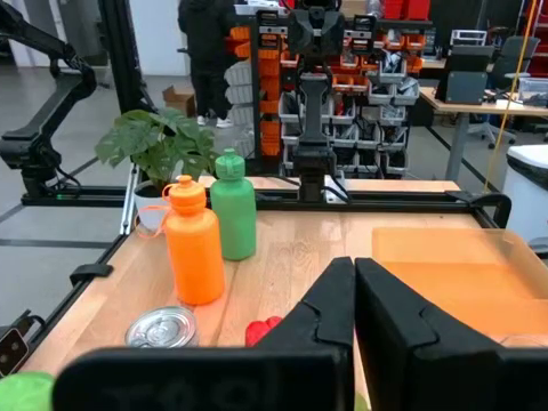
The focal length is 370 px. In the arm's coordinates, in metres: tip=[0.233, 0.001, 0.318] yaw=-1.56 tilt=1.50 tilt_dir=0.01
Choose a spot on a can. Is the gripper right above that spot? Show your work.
Can: at (164, 329)
Where the gripper would land: below the image
Gap right in the image: about -0.196 m
Gap up in the image: about 0.268 m
Image right, in the arm's axes = (cos(yaw), sin(yaw)) = (cos(-1.56), sin(-1.56)) = (0.011, -1.000)
Image up, in the arm's axes = (-sin(yaw), cos(yaw)) = (1.000, 0.011)
Move = gap right * image right + gap up * image up = -0.196 * (0.011, -1.000) + 0.268 * (1.000, 0.011) = (0.266, 0.199) m
New position = tip + move = (0.233, 0.001) + (0.266, 0.199) = (0.499, 0.200) m
Length of the move = sqrt(0.266^2 + 0.199^2) = 0.332 m
Lined up (within 0.02 m)? 0.332 >= 0.02, so no
